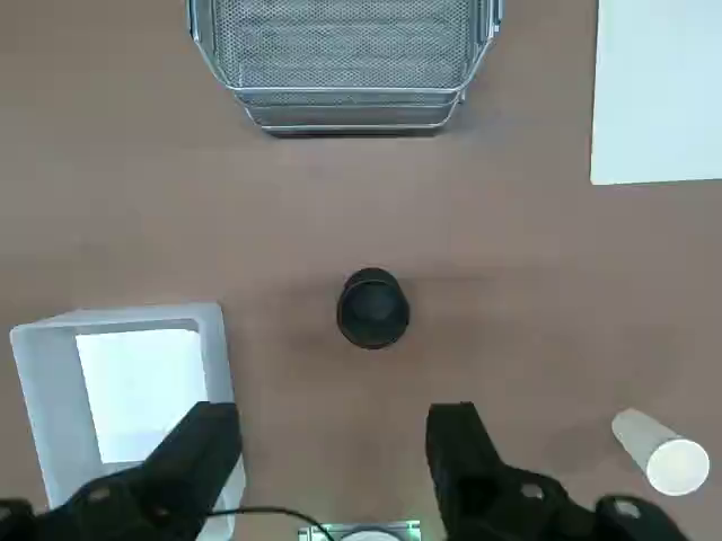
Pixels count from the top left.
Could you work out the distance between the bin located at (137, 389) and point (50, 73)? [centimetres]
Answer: Around 45 cm, point to point.
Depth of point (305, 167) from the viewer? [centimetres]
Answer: It's roughly 59 cm from the lens.
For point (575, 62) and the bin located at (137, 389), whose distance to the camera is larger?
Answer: The bin located at (137, 389), by depth.
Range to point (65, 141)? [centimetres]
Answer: I'd estimate 59 cm.
